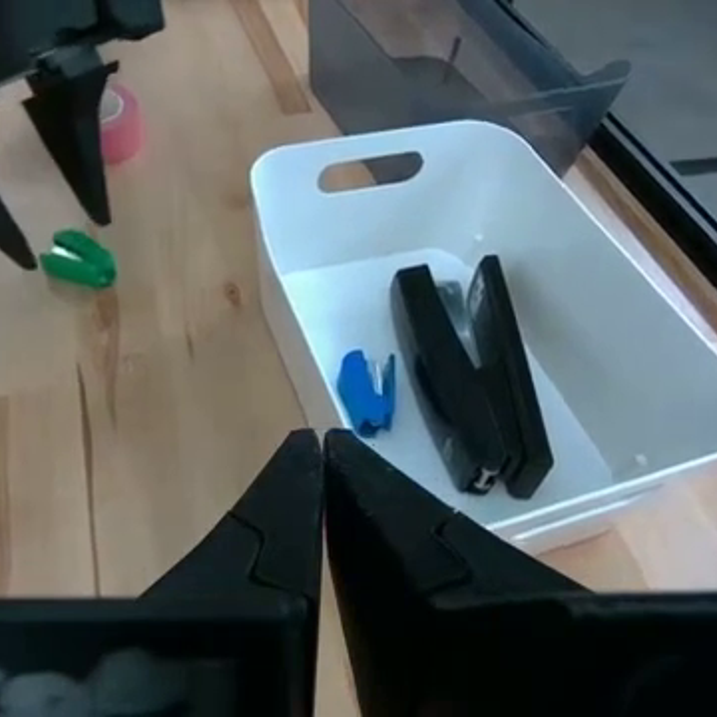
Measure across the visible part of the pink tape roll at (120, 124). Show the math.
Actual span ≈ 5.2 cm
Edges: (122, 86), (122, 162)
Span in pixels = 162 − 86 = 76 px
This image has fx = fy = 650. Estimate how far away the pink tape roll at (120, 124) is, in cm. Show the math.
Distance = focal length × actual span ÷ span in pixels = 650 × 5.2 ÷ 76 = 44.5 cm
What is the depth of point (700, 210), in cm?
39.3
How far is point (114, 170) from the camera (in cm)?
41.4
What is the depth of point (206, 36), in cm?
52.6
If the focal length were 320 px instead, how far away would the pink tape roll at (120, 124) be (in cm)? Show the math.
Distance = focal length × actual span ÷ span in pixels = 320 × 5.2 ÷ 76 = 21.9 cm
